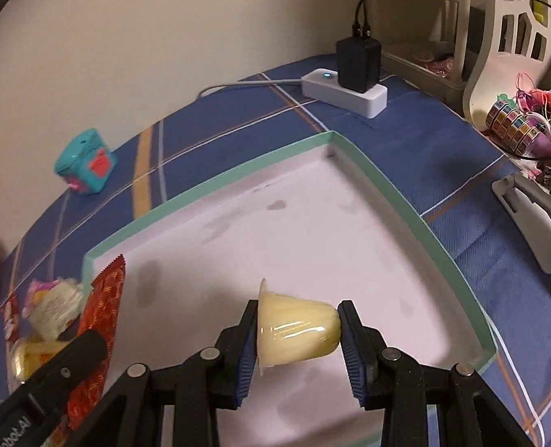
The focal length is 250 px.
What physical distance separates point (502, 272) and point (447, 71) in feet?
1.573

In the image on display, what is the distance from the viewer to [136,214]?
10.71 inches

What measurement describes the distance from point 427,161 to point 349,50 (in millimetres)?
154

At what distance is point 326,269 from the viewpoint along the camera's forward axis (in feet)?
0.605

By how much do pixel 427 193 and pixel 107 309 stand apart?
27.2 cm

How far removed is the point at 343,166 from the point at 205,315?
0.184 meters

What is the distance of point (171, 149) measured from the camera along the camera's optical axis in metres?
0.329

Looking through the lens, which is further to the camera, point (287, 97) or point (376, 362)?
point (287, 97)

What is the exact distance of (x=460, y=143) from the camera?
23.1cm

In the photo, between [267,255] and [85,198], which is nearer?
[267,255]

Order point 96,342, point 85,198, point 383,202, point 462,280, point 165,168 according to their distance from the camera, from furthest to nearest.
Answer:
point 85,198 → point 165,168 → point 383,202 → point 462,280 → point 96,342

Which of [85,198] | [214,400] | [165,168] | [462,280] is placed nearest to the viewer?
[214,400]

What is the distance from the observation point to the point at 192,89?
397 mm

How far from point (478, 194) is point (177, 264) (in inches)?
11.82

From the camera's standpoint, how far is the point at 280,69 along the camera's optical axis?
0.412 m

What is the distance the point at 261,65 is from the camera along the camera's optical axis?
414mm

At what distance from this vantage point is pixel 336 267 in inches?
7.22

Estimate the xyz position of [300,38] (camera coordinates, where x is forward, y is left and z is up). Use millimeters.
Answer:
(394, -39, 364)

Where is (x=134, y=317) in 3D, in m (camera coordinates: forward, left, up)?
(0.196, 0.134, -0.084)

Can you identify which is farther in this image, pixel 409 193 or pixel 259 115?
pixel 259 115

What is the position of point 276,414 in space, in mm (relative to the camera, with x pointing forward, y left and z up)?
(133, 2, -127)

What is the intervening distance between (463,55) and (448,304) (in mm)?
384

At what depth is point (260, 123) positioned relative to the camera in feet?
1.026
